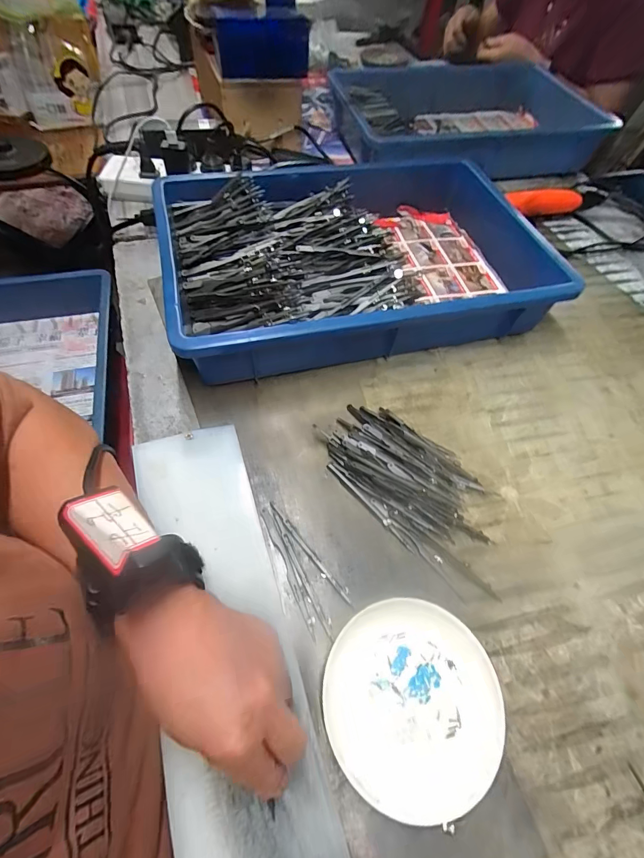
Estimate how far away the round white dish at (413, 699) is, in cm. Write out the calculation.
Edge pixels: (413, 598), (413, 826)
Physical size ≈ 15.7 cm
Size in the image = 826 - 598 = 228 px
Focal length ≈ 380 px
Depth = focal length × physical size / size in the image = 380 × 15.7 / 228 = 26.2 cm
